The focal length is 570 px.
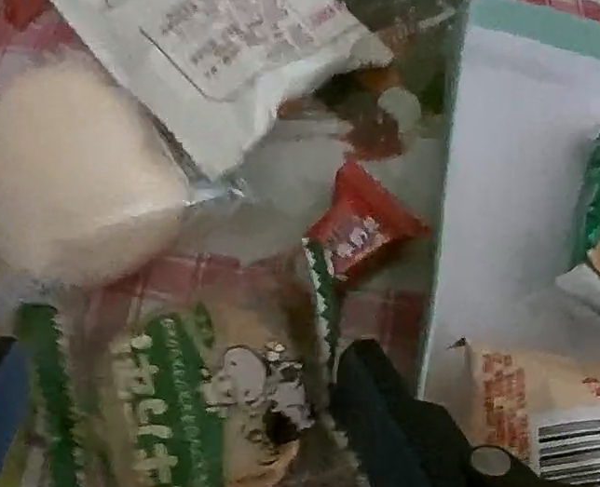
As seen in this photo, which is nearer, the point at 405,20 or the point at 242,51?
the point at 242,51

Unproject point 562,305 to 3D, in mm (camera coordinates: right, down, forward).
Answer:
(78, 19, 155)

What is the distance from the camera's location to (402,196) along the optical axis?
16.4 centimetres

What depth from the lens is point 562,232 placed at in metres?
0.161

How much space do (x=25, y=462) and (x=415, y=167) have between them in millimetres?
138

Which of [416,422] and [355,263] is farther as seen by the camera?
[355,263]

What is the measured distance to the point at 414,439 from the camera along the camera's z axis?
0.282 ft

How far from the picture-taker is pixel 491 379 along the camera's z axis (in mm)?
119

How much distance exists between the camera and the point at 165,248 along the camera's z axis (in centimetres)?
14.3

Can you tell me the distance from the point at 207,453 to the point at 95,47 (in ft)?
0.312

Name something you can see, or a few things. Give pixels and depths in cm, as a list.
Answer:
- white packet (224, 32): 13.2 cm
- pale round bun (75, 181): 11.8 cm
- white tray (522, 190): 16.4 cm
- tiny red candy (363, 223): 14.3 cm

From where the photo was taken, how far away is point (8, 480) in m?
0.131

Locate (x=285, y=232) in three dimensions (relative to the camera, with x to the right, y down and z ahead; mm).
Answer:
(-4, -3, 158)

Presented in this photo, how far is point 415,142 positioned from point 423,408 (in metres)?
0.097

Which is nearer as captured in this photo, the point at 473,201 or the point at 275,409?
the point at 275,409

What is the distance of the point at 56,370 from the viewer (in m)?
0.128

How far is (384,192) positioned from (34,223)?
0.288 feet

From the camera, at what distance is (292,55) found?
5.58 inches
